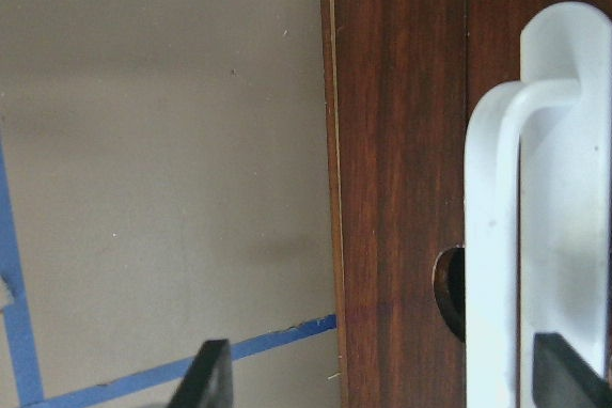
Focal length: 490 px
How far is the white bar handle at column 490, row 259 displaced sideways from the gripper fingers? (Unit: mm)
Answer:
right: 29 mm
